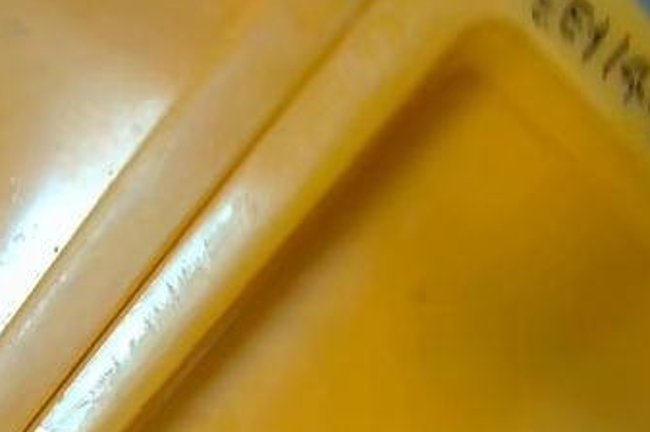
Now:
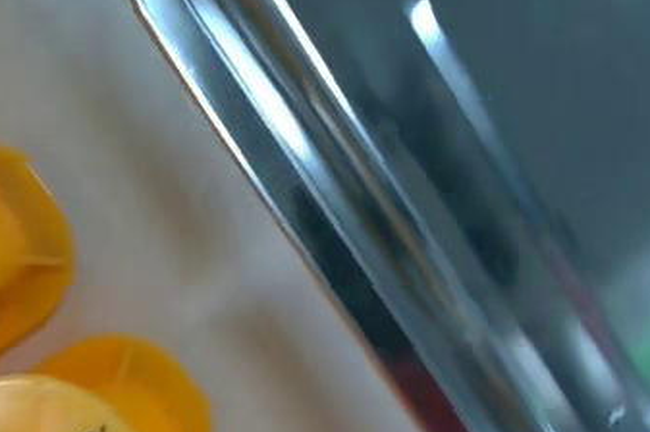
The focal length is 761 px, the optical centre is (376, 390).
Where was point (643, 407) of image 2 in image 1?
out of view
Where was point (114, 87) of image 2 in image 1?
out of view
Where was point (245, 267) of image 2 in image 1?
out of view
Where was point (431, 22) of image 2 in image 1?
out of view
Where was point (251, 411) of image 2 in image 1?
hidden
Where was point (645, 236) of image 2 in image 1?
out of view
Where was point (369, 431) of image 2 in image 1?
out of view
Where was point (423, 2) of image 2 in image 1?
out of view
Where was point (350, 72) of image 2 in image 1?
out of view
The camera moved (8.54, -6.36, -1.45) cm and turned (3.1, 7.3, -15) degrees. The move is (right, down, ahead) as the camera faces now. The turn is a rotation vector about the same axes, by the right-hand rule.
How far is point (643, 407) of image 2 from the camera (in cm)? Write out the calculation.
Same point in image 1: out of view, so can't triangulate
Depth by eye ~ 21.8 cm
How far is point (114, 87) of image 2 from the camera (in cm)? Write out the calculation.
Same point in image 1: out of view, so can't triangulate
Depth by eye ~ 19.2 cm
